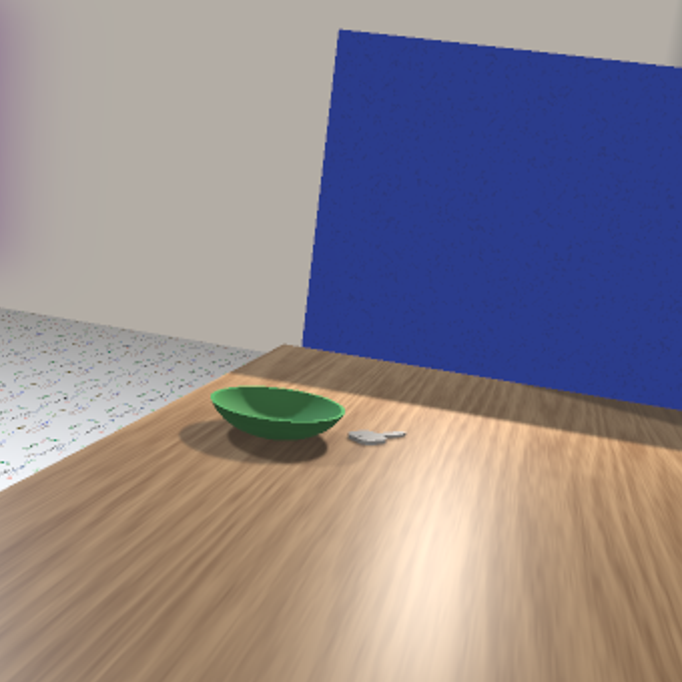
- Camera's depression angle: 10°
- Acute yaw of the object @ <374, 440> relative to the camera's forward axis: 50°
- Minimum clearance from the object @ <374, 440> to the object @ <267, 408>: 16 millimeters
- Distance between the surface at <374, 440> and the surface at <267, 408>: 101 millimeters
